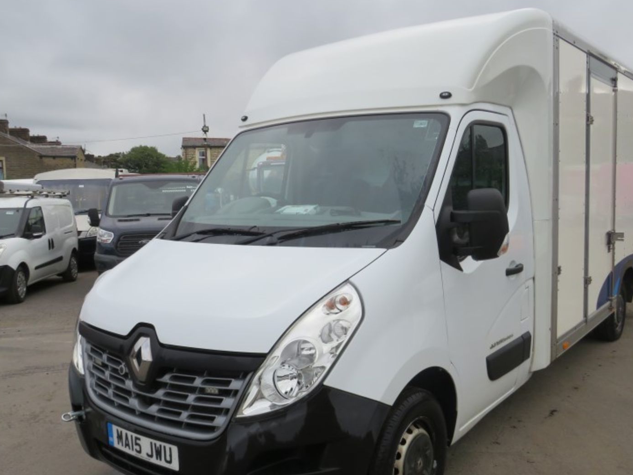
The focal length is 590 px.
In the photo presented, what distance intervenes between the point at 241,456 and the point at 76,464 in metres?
2.02

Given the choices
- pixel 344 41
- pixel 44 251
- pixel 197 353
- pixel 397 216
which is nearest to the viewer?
pixel 197 353

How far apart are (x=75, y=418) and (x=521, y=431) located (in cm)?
295

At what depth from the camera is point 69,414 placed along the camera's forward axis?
3.05m

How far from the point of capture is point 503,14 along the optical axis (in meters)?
3.66

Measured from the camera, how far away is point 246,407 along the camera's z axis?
2.40 metres

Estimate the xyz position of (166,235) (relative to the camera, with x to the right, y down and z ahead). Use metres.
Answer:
(-0.94, -0.01, 3.79)

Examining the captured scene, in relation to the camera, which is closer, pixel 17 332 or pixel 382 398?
pixel 382 398

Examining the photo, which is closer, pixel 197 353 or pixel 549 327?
pixel 197 353

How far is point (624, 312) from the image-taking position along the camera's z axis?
6.60 metres

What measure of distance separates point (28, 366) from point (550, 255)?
5.19 m

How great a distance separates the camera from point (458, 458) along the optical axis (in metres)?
3.73

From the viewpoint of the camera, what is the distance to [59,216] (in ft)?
40.9

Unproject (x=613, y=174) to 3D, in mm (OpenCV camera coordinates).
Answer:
(2736, -577, 5298)

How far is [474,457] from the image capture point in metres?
3.75

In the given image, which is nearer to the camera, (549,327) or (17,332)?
(549,327)

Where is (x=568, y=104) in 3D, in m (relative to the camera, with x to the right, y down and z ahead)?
(1.84, -0.97, 4.25)

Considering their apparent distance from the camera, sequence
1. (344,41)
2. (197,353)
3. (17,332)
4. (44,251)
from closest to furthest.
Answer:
(197,353) < (344,41) < (17,332) < (44,251)

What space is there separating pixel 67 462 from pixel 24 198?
879 cm

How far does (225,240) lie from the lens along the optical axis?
11.0 ft

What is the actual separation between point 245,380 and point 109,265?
26.9 feet

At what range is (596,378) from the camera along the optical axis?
527cm

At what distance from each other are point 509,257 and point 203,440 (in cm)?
212
